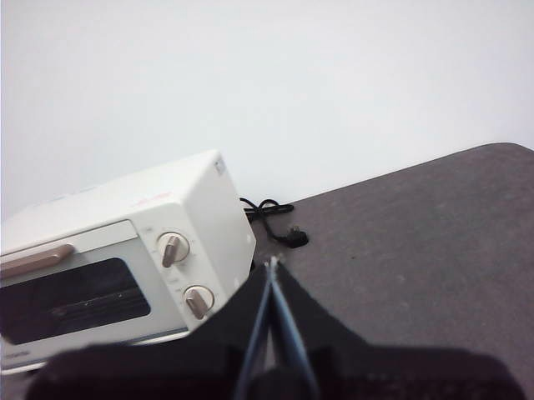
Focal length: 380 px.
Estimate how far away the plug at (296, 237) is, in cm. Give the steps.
Actual span ≈ 3.6 cm
Endpoints: (288, 246), (303, 231)
Apparent span = √((303 - 288)² + (246 - 231)²) = 21 px
Distance = focal length × actual span / apparent span = 380 × 3.6 / 21 = 65.1 cm
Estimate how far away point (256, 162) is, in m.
0.810
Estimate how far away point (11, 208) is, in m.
0.865
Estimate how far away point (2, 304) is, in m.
0.494
